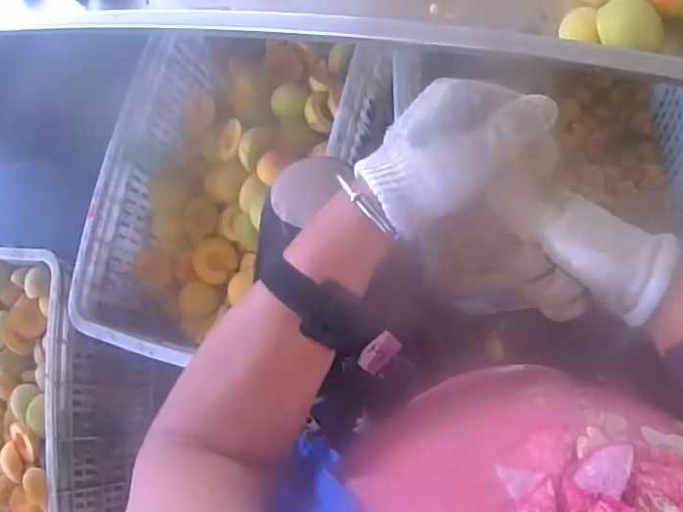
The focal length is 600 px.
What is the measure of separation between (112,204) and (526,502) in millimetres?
707

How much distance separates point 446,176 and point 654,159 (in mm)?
522

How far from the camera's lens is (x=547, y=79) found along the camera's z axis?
81.8 centimetres

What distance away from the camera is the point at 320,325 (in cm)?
36.5

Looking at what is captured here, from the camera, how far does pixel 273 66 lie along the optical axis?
87.4 centimetres

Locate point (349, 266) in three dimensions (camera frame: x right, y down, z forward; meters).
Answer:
(0.005, 0.007, 0.372)

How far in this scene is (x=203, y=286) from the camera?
0.80 meters

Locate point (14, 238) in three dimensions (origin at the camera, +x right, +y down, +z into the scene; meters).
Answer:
(-0.778, -0.024, 1.241)

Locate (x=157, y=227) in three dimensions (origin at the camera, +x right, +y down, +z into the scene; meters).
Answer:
(-0.274, -0.038, 0.847)

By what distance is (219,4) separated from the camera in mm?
609

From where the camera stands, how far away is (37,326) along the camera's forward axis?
0.79 metres

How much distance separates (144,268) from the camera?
0.85 m

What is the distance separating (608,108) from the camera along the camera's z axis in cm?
76.3

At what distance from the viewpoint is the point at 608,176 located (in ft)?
2.28
